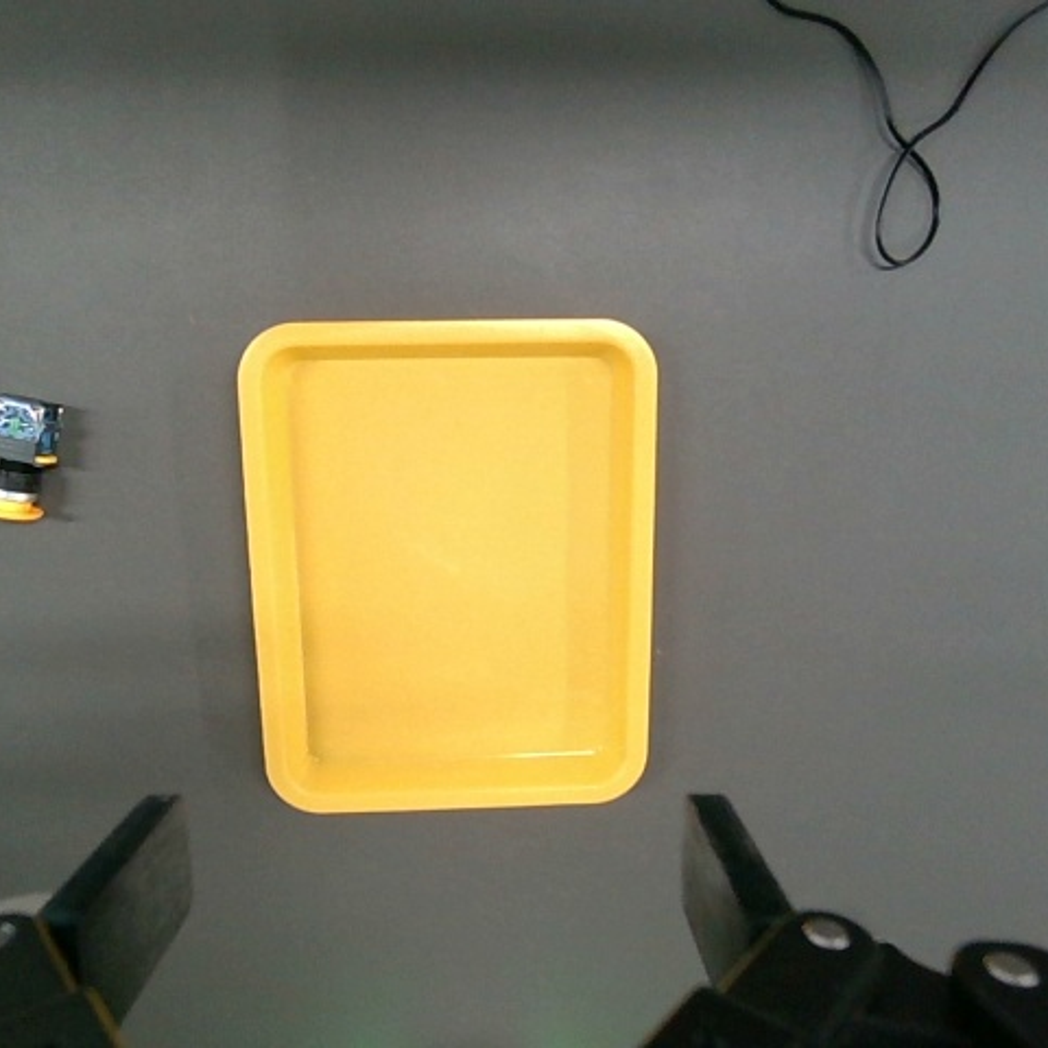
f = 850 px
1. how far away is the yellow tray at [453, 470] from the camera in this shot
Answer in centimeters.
57.2 cm.
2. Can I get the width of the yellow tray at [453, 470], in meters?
0.264 m.
